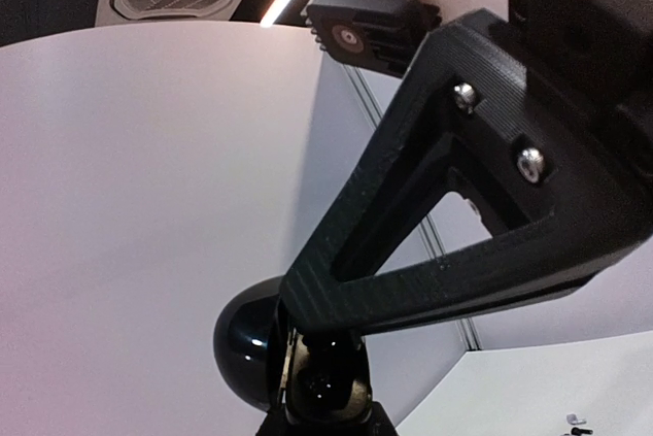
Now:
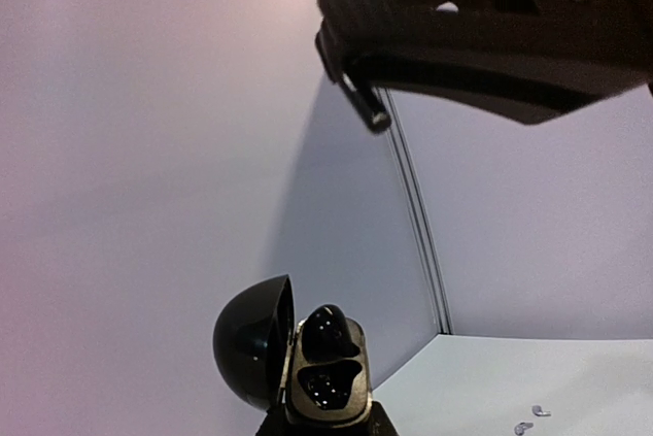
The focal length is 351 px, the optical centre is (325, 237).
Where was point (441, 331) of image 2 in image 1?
[469, 348]
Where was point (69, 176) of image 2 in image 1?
[74, 241]
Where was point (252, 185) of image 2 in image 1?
[256, 228]
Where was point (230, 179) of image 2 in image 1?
[233, 226]
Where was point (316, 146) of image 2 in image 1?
[317, 181]
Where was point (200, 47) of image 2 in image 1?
[187, 99]
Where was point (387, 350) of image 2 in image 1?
[415, 375]
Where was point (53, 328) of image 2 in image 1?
[74, 387]
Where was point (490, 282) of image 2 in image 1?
hidden
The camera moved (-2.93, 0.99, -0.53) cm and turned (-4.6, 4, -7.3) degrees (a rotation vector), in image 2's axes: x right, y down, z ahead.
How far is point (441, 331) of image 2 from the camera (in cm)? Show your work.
Same point in image 1: (469, 348)
Lens distortion: too large to triangulate
Depth ~ 88.9 cm
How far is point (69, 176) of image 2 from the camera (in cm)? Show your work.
Same point in image 1: (74, 241)
Lens distortion: too large to triangulate
Depth ~ 38.6 cm
